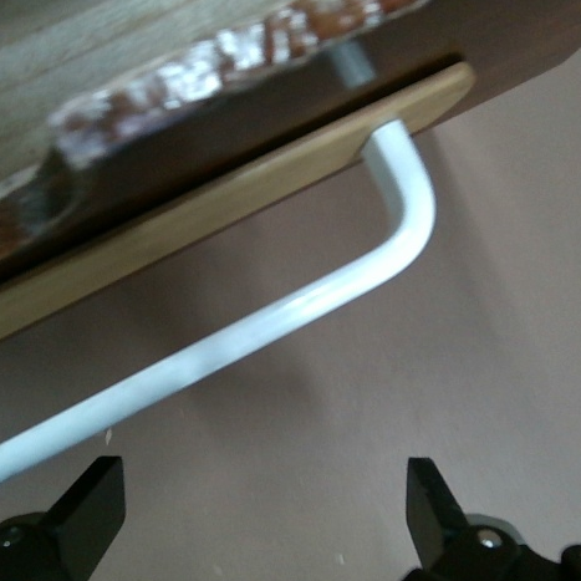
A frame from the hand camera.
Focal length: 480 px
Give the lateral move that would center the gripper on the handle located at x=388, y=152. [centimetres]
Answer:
3.6 centimetres right
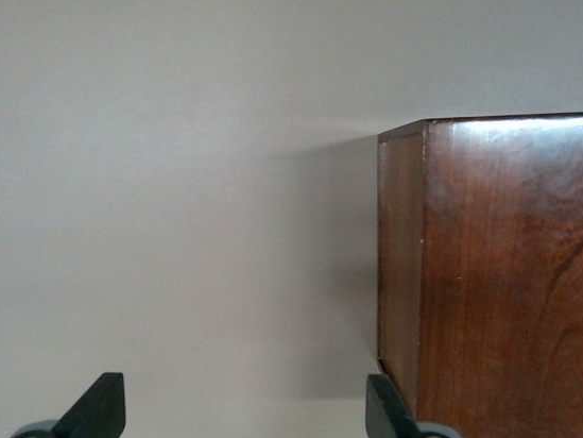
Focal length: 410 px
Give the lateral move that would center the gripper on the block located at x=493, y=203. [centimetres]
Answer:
21.8 centimetres right
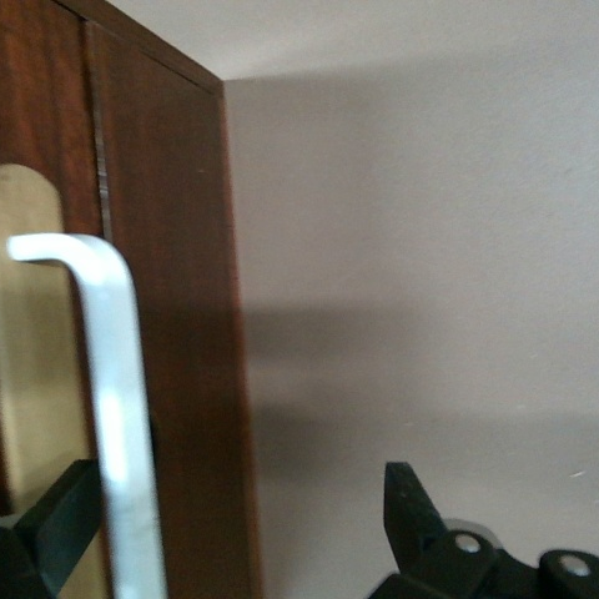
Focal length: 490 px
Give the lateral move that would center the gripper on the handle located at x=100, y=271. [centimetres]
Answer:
3.7 centimetres left
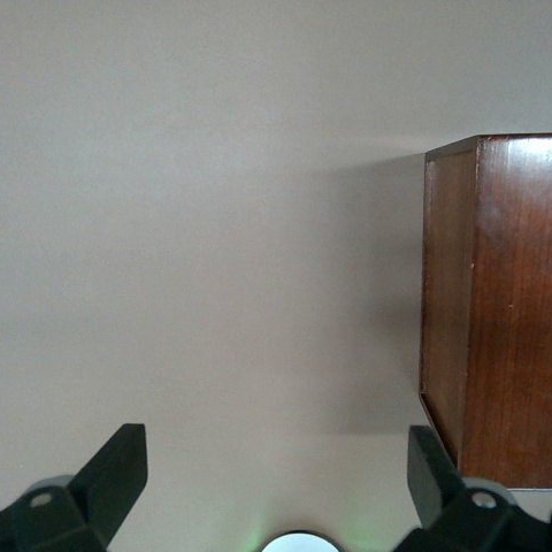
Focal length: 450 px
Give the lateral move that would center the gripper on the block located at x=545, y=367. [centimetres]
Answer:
23.6 centimetres right
